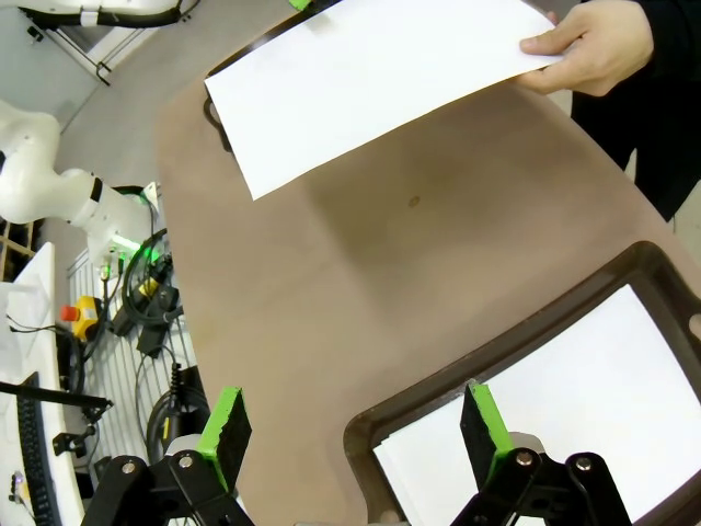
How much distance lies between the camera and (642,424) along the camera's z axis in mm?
292

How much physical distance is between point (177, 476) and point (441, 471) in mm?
326

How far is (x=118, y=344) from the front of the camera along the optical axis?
0.77 m

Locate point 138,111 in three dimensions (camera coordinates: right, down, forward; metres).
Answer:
(-1.681, -1.291, 2.601)

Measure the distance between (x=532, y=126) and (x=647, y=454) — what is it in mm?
407

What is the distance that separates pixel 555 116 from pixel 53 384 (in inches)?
44.76

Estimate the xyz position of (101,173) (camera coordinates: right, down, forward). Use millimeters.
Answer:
(-1885, -765, 2481)

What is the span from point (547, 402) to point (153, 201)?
2.931ft

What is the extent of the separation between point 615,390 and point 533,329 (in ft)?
0.35

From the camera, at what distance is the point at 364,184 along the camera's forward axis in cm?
50.5

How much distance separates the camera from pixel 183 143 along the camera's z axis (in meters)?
0.69

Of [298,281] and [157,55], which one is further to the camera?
[157,55]

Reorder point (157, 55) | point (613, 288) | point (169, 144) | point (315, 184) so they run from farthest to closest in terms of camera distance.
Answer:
point (157, 55), point (169, 144), point (315, 184), point (613, 288)

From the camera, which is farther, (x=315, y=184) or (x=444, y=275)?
(x=315, y=184)

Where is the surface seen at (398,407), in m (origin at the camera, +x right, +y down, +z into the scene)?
(0.045, 0.130, 0.376)

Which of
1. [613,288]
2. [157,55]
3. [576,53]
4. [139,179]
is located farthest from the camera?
[157,55]

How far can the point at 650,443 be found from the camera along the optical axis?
0.28m

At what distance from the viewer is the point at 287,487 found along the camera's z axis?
0.40 meters

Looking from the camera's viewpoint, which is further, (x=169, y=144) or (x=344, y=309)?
(x=169, y=144)

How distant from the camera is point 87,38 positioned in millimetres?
2910

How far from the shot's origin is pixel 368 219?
0.48 meters

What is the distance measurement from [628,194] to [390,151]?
0.31 meters

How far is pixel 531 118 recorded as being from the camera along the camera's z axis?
45.2cm
